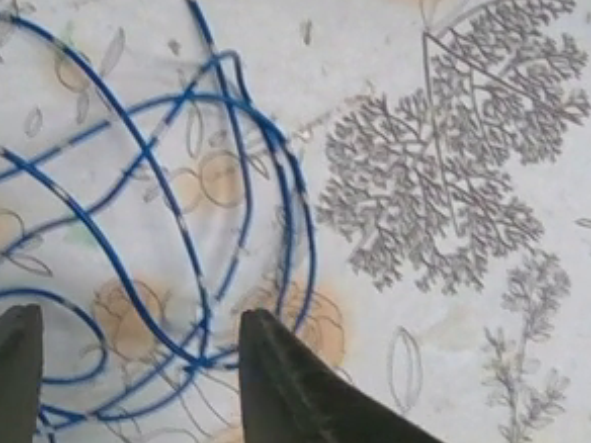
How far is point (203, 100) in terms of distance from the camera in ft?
0.651

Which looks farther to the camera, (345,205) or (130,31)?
(345,205)

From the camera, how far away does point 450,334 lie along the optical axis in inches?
8.89

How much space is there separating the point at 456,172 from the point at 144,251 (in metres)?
0.079

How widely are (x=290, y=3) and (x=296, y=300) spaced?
0.229 ft

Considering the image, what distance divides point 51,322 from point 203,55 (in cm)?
7.0

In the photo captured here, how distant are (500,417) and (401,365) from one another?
0.103 feet

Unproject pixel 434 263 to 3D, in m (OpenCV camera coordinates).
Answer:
(0.033, 0.010, 0.222)

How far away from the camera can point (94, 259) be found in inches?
7.66

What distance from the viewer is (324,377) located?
0.113 metres

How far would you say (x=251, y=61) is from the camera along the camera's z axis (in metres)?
0.201

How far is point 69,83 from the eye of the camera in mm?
188

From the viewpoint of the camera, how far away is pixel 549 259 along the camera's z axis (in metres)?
0.232

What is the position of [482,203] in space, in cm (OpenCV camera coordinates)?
(4.5, -0.5, 22.4)

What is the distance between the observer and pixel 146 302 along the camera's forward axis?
20.0cm

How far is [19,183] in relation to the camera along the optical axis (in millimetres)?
187

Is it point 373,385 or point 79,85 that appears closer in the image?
point 79,85

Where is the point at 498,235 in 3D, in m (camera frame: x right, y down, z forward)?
(0.049, 0.003, 0.227)
